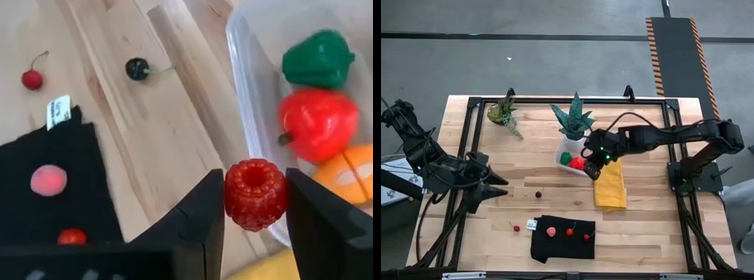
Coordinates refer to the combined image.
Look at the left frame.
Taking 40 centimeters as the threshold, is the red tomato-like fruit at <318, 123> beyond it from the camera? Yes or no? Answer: no
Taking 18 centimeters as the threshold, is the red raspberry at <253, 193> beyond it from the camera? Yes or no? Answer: no
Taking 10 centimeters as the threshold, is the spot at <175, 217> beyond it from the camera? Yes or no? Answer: no
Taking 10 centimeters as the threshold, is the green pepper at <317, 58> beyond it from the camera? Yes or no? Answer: yes
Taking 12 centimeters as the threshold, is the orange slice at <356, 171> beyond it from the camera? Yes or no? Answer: yes
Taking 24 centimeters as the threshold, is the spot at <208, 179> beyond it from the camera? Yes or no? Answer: no
